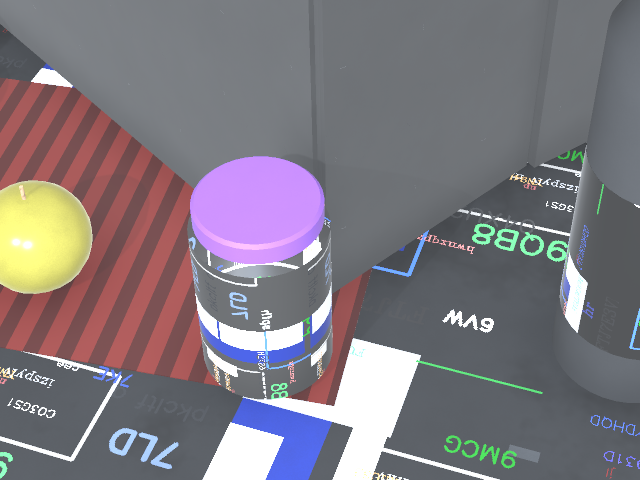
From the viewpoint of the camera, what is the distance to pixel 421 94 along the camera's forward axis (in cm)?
73.3

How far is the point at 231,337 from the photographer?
688 mm

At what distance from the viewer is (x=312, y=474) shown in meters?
0.694

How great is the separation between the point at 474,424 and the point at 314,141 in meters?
0.188

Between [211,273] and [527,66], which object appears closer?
[211,273]

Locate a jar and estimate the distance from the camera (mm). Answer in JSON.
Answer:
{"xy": [262, 276], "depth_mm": 648}

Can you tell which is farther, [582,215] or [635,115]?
[582,215]

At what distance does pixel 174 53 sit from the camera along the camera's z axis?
0.779m

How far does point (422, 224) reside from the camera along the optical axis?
0.817m

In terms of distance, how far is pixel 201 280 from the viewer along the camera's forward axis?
26.49 inches

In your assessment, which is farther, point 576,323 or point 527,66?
point 527,66

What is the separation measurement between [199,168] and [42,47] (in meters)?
0.204

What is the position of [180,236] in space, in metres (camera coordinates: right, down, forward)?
(-0.094, -0.002, 0.827)

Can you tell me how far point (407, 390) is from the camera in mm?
734

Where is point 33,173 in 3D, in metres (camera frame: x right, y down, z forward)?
(-0.203, -0.047, 0.873)

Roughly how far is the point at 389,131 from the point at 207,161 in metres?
0.146

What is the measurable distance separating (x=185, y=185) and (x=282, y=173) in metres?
0.201

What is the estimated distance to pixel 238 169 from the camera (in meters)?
0.677
